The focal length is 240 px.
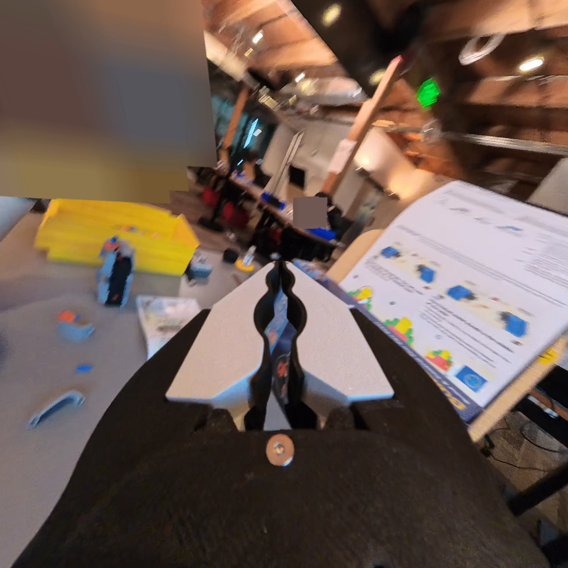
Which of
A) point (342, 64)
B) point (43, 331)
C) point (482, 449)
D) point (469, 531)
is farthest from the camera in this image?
point (342, 64)

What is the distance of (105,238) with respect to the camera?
0.501 metres

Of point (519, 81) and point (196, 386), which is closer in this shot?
point (196, 386)

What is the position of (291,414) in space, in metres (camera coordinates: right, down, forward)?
(0.012, 0.217, 0.396)

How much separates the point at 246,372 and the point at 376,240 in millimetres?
464

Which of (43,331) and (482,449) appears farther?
(482,449)

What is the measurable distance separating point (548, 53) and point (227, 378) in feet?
15.350

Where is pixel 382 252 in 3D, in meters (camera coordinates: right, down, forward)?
(0.191, -0.061, 0.463)

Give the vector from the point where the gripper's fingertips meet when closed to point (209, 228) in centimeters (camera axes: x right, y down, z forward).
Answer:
(-107.0, -79.0, 327.8)

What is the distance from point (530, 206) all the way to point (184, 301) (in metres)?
0.714

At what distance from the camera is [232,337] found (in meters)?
0.083

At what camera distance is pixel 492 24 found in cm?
231.7

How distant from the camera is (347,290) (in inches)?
18.72

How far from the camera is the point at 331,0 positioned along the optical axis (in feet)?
7.624

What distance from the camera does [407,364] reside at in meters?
0.073

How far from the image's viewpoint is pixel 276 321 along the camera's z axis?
0.454 m

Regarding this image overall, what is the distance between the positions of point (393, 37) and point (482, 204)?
11.796ft

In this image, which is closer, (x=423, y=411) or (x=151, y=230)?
(x=423, y=411)

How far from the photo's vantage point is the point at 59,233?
0.457 metres

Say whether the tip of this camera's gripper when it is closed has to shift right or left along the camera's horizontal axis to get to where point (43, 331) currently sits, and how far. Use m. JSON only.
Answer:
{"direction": "left", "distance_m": 0.353}

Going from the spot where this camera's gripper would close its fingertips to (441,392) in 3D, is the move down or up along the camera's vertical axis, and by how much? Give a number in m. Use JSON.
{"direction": "down", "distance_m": 0.043}

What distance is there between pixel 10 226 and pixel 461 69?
516.9 cm

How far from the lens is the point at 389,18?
267.0 cm

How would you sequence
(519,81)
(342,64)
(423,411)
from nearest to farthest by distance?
(423,411), (342,64), (519,81)

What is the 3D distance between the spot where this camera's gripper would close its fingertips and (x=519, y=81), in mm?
4921

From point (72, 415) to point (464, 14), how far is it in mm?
4303

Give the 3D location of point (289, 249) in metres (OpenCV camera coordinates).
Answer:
(0.067, -0.449, 3.077)
